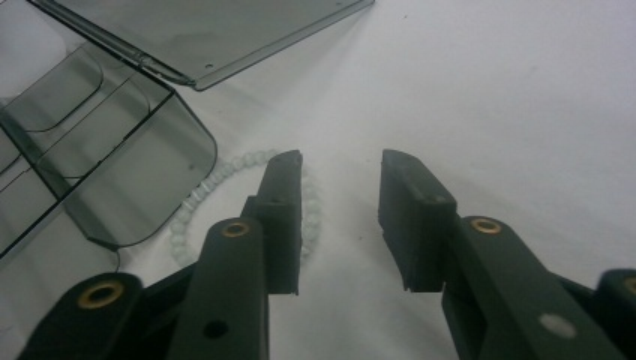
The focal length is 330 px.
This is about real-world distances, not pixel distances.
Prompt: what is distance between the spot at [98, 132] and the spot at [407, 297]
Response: roughly 7.3 inches

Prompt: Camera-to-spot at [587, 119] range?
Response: roughly 4.9 inches

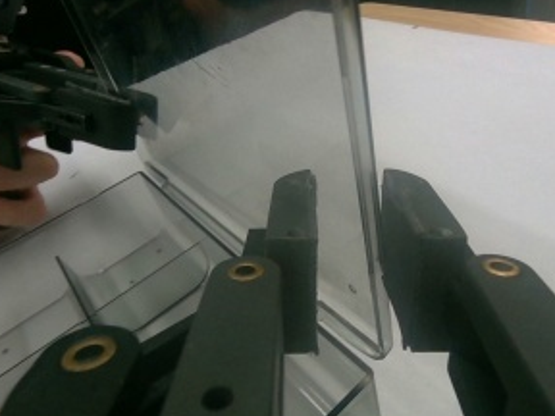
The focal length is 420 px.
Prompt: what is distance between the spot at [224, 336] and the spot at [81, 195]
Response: roughly 12.0 inches

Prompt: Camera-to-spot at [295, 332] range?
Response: roughly 3.1 inches

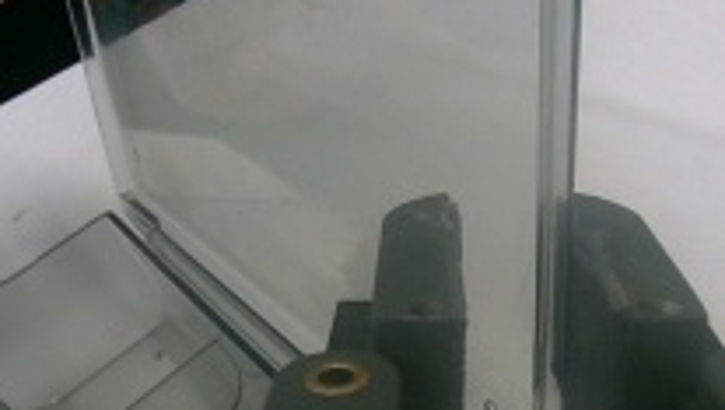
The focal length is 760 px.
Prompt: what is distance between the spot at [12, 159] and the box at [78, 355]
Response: roughly 8.0 inches

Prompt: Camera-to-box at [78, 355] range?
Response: roughly 9.8 inches

